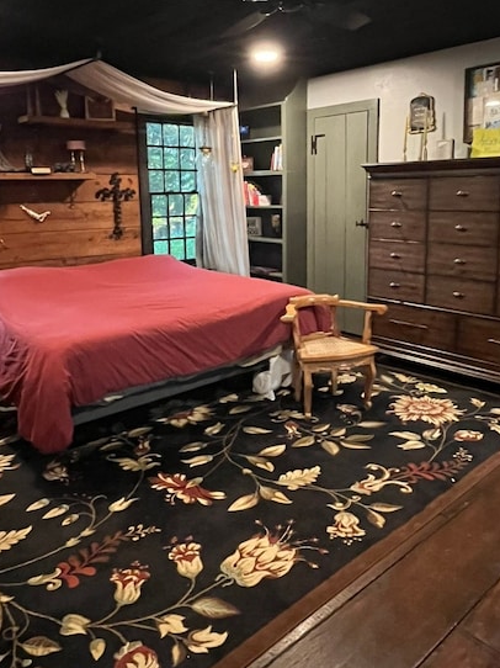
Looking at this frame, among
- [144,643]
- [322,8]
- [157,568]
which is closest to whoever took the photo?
[144,643]

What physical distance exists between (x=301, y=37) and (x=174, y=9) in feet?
3.23

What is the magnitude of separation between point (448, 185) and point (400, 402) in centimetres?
152

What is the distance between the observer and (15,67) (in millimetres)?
4071

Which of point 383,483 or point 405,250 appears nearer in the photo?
point 383,483

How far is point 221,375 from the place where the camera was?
3856mm

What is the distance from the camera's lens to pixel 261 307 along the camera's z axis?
364 centimetres

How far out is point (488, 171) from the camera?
3446mm

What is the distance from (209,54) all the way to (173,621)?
370 centimetres

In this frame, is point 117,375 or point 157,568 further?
point 117,375

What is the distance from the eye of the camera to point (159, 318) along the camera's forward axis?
3.26 metres

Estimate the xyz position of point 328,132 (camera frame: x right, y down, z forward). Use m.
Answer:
(0.75, -1.92, 4.98)

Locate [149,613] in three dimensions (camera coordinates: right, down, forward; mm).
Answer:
(-336, 928, 1944)

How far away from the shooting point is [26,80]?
137 inches

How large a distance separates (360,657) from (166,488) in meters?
1.20

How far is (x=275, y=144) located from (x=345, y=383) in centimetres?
273

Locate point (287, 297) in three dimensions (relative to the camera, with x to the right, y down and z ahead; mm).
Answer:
(263, -262, 3766)

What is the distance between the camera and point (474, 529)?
2.33 m

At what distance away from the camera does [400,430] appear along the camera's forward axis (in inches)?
126

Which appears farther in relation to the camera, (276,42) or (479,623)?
(276,42)

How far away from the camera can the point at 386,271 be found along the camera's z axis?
424cm

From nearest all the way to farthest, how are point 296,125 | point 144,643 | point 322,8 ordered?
point 144,643 < point 322,8 < point 296,125

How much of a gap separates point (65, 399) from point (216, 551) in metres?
1.08
